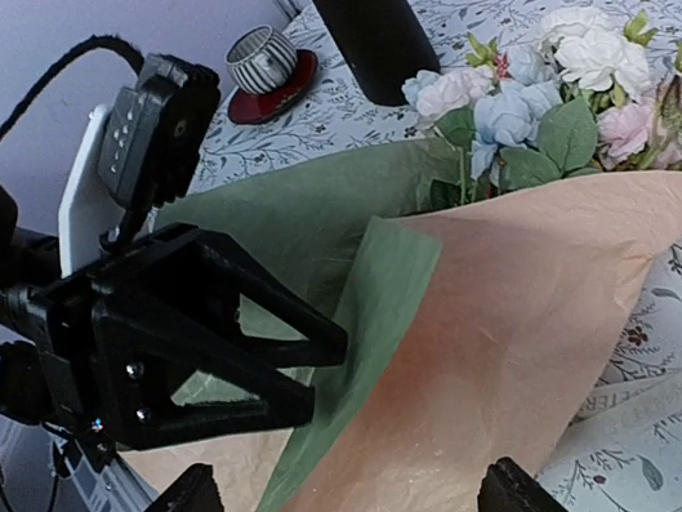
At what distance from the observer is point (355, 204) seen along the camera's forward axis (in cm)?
36.5

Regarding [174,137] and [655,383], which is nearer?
[174,137]

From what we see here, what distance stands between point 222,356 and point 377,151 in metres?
0.277

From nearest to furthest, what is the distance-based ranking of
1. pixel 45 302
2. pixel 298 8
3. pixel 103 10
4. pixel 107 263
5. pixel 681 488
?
pixel 45 302 < pixel 107 263 < pixel 681 488 < pixel 103 10 < pixel 298 8

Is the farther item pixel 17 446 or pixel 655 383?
pixel 17 446

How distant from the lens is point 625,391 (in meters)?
0.234

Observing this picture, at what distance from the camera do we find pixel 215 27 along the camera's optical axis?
71.0cm

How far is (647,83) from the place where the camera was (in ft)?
0.767

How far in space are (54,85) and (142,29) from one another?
17.4cm

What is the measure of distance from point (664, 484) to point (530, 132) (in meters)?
0.246

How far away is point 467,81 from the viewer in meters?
0.325

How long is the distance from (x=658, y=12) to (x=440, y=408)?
1.665 ft

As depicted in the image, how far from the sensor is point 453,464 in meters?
0.214

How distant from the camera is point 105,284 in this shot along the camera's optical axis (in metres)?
0.139

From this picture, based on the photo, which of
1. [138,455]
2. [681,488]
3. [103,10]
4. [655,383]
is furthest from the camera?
[103,10]

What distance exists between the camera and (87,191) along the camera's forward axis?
144 mm

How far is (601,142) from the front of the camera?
10.06 inches

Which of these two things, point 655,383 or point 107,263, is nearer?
point 107,263

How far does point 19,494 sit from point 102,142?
2.176ft

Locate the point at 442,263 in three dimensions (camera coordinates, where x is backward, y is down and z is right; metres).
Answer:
(-0.250, 0.004, 0.059)

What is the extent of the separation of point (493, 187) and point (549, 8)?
1.090 feet

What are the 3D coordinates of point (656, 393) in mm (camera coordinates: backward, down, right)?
(-225, 89, 206)

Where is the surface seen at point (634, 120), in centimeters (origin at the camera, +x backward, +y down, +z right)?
(-24.0, -9.1, 19.7)
